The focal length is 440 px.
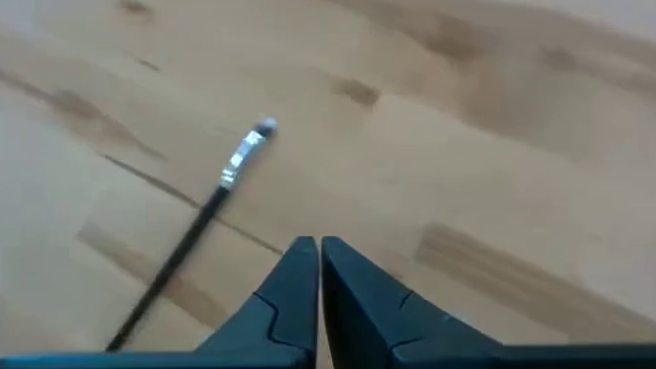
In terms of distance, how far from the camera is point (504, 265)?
18.3cm

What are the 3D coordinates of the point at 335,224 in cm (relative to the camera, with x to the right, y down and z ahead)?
(0.3, 1.8, 19.9)

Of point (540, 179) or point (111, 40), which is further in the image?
point (111, 40)

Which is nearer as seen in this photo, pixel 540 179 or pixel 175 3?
pixel 540 179

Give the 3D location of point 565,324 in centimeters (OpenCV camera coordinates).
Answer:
(8.9, 5.3, 17.5)

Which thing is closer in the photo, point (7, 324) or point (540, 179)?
point (540, 179)

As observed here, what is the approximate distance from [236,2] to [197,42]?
0.03 metres

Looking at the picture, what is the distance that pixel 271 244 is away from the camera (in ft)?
0.66

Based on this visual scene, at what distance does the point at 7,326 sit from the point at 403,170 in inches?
8.67

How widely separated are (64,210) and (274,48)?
14.3 centimetres

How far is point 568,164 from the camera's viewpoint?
187mm

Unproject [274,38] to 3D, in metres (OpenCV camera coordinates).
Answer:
(-0.028, -0.075, 0.224)

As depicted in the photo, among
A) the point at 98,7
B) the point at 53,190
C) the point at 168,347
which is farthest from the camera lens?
the point at 98,7

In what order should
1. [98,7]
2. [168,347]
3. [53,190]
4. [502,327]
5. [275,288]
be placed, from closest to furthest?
[275,288] < [502,327] < [168,347] < [53,190] < [98,7]

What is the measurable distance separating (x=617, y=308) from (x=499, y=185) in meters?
0.06

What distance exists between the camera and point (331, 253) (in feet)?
0.31

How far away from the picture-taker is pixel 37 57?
0.826 feet

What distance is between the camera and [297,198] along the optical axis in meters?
0.20

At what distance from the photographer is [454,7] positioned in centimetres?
21.0

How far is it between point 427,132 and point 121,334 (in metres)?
0.17

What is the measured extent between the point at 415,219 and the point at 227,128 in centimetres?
10.1

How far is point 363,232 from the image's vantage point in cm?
19.6

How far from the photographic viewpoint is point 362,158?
0.20 meters
